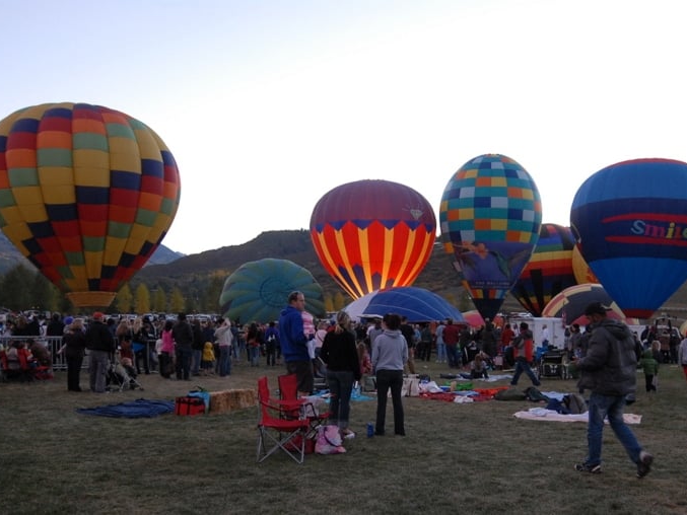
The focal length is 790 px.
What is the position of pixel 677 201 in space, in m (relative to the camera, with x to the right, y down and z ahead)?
(11.80, -1.99, 27.77)

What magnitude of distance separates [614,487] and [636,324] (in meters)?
24.9

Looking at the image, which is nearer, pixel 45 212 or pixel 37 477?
pixel 37 477

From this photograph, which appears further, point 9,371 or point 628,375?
point 9,371

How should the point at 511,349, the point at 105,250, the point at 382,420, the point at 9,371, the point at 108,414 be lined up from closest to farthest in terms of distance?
the point at 382,420, the point at 108,414, the point at 9,371, the point at 511,349, the point at 105,250

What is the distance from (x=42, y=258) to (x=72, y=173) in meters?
3.16

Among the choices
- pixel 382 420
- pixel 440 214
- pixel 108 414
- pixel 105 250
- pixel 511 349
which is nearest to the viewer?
pixel 382 420

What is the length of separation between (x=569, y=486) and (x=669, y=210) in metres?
23.4

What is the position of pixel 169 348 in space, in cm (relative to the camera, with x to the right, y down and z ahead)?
(-383, 200, 1737)

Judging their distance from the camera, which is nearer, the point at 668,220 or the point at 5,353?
the point at 5,353

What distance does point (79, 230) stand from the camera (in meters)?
24.9

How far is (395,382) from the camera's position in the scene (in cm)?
915

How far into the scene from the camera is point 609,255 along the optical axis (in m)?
29.0

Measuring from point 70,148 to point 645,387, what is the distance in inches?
717

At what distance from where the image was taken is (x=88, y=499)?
20.7 feet

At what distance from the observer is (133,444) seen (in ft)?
28.9

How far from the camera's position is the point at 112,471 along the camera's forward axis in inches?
289

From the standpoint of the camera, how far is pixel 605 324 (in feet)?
23.1

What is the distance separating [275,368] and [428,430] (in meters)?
12.5

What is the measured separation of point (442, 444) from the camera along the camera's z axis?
29.1 ft

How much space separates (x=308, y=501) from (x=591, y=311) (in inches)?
118

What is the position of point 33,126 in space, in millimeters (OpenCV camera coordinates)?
(-9836, -4176, 25019)

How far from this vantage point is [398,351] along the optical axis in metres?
9.15
